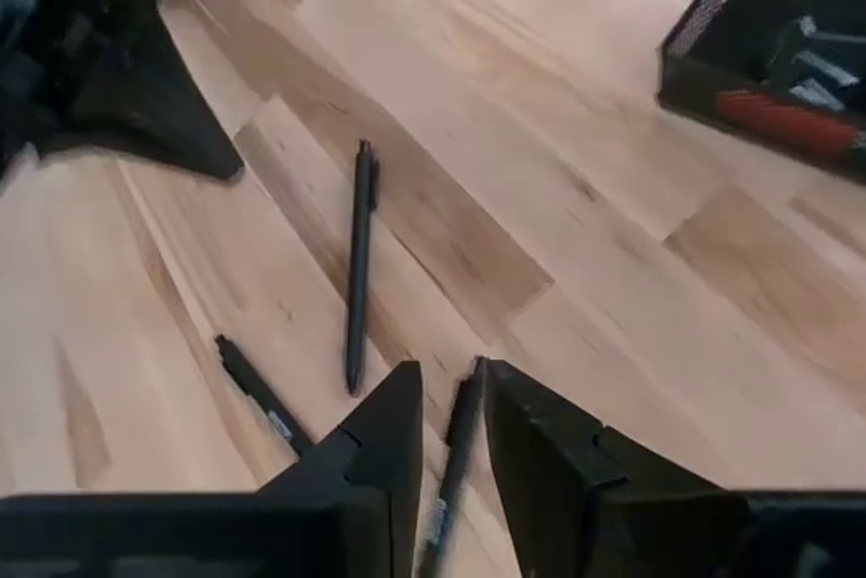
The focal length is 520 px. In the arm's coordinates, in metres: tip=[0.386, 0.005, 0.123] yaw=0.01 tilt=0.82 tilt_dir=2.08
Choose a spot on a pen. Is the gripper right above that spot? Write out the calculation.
Pen: pixel (453, 466)
Spot straight below the gripper: (577, 424)
Gap right in the picture: about -0.053 m
Gap up in the picture: about -0.016 m
Picture right, in the arm's axes = (cos(yaw), sin(yaw)) = (cos(0.01), sin(0.01)) = (1.000, 0.010)
Picture up, in the arm's axes = (-sin(yaw), cos(yaw)) = (-0.010, 1.000)
Move = gap right * picture right + gap up * picture up = -0.053 * (1.000, 0.010) + (-0.016) * (-0.010, 1.000) = (-0.053, -0.017) m
New position = tip + move = (0.386, 0.005) + (-0.053, -0.017) = (0.333, -0.012) m
Length of the move = sqrt((-0.053)^2 + (-0.017)^2) = 0.056 m
Lined up (within 0.02 m)? 0.056 >= 0.02, so no
